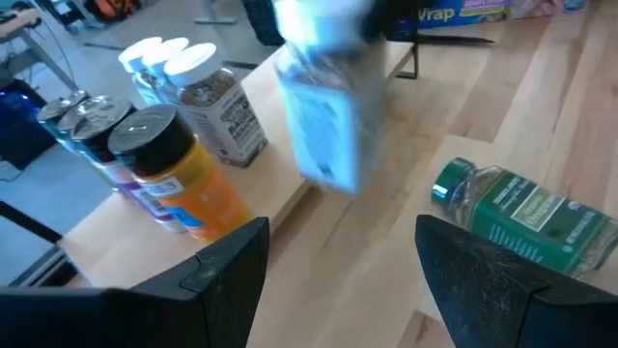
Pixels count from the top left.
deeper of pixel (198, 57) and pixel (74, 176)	pixel (74, 176)
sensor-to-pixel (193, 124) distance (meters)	0.279
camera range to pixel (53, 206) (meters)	1.864
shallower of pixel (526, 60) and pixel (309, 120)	pixel (309, 120)
